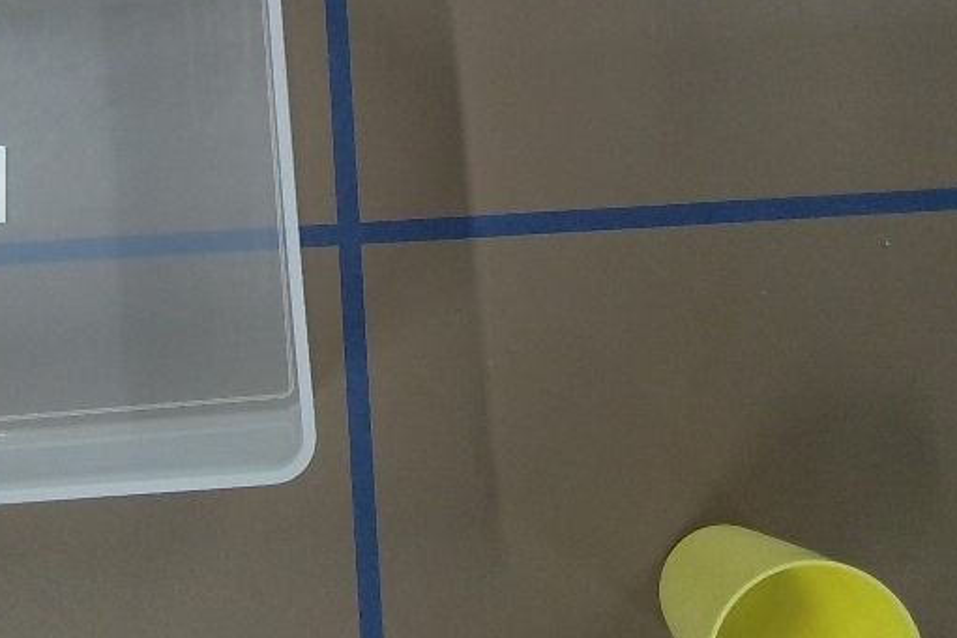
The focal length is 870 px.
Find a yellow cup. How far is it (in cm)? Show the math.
Position in the image: (851, 620)
Opposite edges: (660, 596), (896, 596)
Span in pixels = 896 - 660 = 236 px
Physical span ≈ 8.9 cm
Distance from the camera = focal length · physical span / span in pixels = 870 · 8.9 / 236 = 32.8 cm
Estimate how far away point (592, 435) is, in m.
0.387
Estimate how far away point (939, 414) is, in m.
0.387
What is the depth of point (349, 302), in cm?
39.1
